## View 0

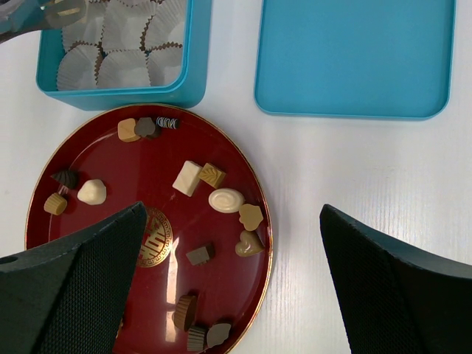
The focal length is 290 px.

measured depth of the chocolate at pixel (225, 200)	0.302 meters
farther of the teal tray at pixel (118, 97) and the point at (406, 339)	the teal tray at pixel (118, 97)
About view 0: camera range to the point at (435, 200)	0.270 meters
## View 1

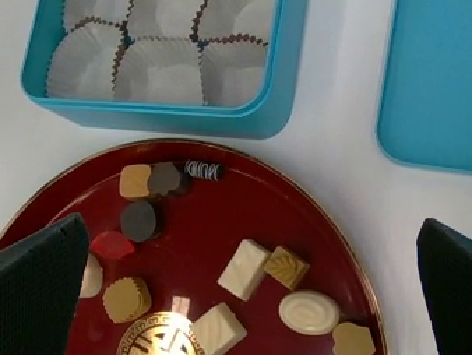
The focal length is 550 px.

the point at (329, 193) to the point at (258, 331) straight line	0.099 meters
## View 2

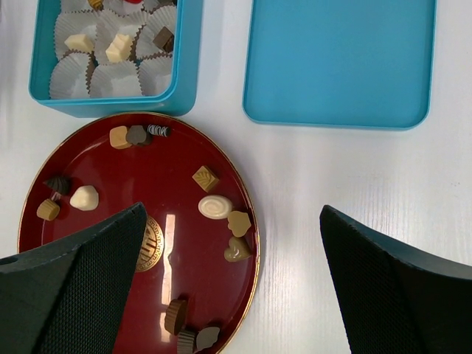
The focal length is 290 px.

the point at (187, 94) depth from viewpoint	0.322 meters
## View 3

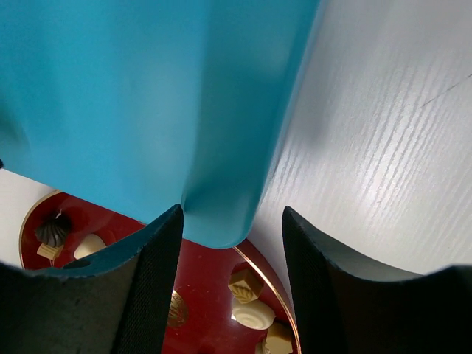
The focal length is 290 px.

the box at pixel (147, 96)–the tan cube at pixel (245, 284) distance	0.172 meters
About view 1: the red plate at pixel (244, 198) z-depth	0.370 meters
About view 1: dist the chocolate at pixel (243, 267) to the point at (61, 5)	0.242 meters
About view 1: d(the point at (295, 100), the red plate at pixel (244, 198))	0.076 meters
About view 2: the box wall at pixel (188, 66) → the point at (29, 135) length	0.257 meters
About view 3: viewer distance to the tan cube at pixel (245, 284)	0.238 meters
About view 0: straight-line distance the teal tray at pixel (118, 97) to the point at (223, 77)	0.119 meters
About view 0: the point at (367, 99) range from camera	0.293 meters
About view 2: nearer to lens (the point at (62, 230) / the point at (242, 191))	the point at (242, 191)
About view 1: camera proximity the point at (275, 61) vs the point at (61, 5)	the point at (275, 61)
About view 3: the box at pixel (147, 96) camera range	0.131 meters
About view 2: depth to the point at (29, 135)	0.398 meters
